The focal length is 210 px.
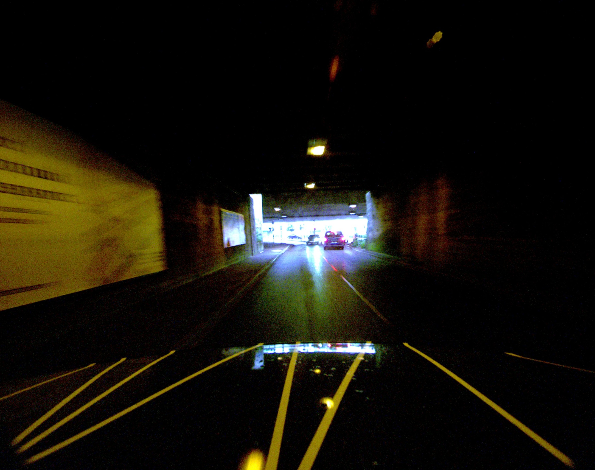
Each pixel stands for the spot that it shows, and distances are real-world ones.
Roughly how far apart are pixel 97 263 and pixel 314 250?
17813 millimetres

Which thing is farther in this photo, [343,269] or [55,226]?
[343,269]

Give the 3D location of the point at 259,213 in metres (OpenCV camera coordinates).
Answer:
(-3.61, -2.17, 19.14)

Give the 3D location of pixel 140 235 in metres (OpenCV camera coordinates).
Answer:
(-3.48, -0.04, 4.60)

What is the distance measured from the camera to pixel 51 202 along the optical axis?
301 cm

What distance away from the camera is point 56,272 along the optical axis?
300 cm

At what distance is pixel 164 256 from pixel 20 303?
2877mm

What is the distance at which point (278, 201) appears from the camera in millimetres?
21499

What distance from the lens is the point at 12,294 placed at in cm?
254

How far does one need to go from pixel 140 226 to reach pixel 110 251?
0.94 m

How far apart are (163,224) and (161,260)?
3.19 feet

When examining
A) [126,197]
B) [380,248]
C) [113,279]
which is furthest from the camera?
[380,248]

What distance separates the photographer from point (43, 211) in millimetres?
2901

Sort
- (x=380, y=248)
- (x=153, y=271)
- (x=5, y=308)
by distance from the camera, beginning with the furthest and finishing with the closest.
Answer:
1. (x=380, y=248)
2. (x=153, y=271)
3. (x=5, y=308)

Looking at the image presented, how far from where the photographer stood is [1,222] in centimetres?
249

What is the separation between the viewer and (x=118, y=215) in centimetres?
406

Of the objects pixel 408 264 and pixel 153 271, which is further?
pixel 408 264

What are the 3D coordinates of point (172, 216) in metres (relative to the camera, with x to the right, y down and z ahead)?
(-3.56, -0.58, 5.91)

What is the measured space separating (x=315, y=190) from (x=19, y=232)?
41.7 feet

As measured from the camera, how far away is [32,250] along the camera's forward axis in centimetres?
275

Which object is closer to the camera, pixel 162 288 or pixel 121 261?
pixel 121 261

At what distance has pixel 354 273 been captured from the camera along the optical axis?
28.5 feet

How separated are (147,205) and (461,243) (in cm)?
885
